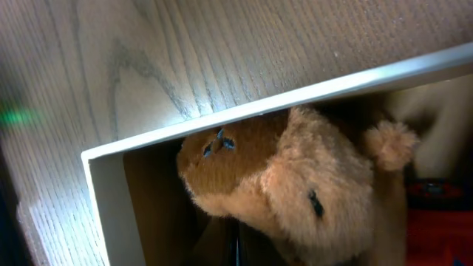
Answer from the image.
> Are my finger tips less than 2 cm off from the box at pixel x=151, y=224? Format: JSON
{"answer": false}
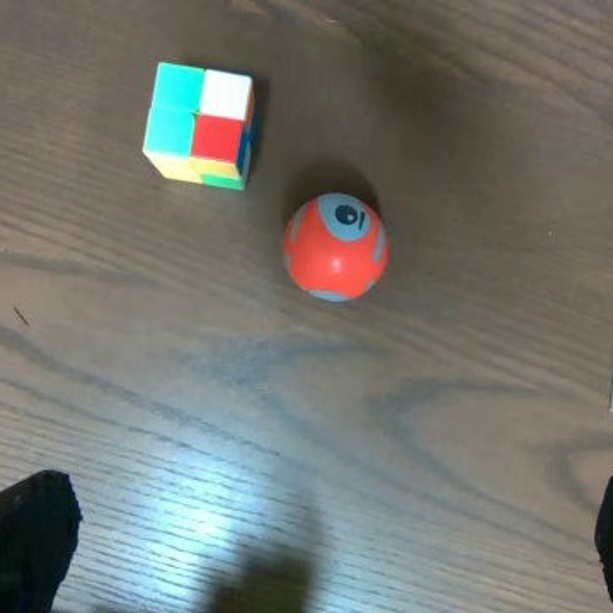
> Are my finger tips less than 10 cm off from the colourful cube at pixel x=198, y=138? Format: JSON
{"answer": false}
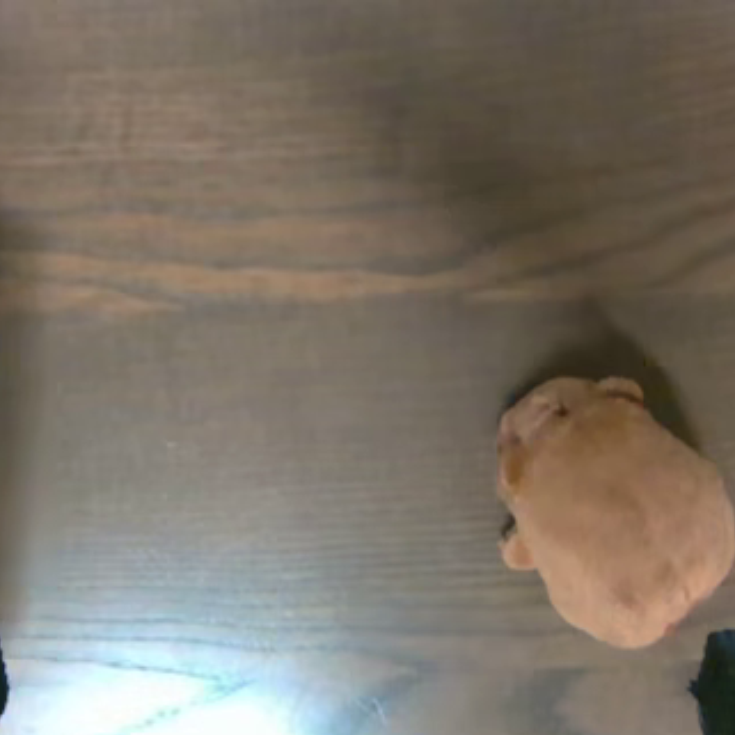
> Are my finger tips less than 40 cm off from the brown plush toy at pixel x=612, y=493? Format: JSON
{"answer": true}
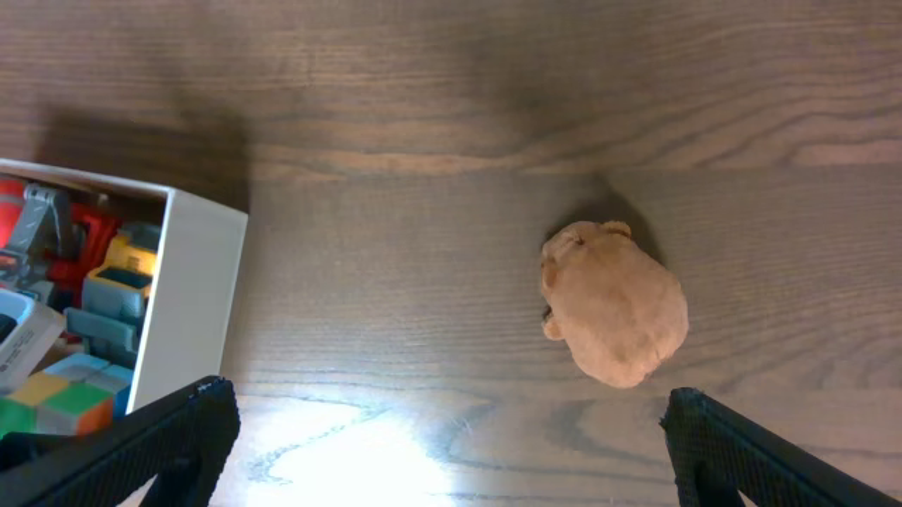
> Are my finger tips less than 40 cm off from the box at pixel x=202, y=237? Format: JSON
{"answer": true}
